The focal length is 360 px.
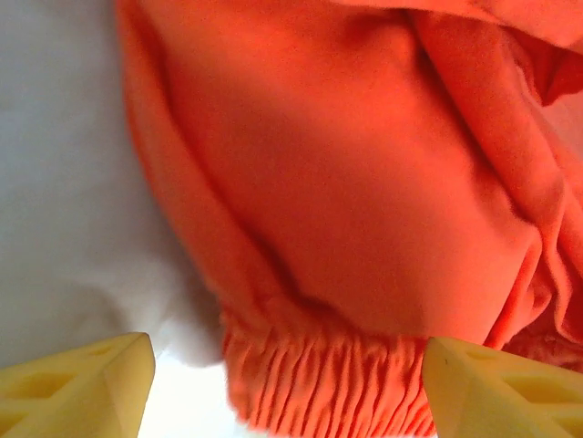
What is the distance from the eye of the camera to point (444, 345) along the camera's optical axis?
0.08 meters

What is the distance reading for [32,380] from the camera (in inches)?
2.78

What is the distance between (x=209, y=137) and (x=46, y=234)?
0.152ft

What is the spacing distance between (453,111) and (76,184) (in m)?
0.11

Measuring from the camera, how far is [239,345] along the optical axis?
0.327 feet

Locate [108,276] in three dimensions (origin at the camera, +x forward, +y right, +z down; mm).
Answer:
(95, -47, 14)

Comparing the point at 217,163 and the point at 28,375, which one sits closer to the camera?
the point at 28,375

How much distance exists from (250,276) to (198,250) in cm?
1.6

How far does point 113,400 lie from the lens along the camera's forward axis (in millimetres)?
75

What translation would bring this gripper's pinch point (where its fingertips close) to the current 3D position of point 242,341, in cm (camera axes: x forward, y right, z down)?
(0.6, -1.3, -0.1)

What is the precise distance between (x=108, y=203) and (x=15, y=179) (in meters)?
0.02

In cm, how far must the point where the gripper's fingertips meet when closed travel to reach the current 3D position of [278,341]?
0.5

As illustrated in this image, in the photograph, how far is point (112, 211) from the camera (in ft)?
0.31

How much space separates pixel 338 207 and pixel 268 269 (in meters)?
0.03

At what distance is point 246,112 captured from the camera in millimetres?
93

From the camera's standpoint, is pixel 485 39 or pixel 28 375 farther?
pixel 485 39

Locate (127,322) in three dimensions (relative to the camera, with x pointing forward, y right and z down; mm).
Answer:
(99, -44, 28)

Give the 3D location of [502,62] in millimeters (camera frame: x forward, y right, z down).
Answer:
(105, 64, -47)

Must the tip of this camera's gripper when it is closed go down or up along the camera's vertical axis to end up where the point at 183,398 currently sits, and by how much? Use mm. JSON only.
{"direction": "down", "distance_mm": 21}

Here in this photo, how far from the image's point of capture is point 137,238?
9.9 cm

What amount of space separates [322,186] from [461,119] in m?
0.06

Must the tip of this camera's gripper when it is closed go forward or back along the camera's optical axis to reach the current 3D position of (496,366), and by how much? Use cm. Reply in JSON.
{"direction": "back", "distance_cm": 2.1}

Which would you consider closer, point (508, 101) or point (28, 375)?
point (28, 375)

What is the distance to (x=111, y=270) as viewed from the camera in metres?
0.10

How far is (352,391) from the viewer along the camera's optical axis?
0.10 metres
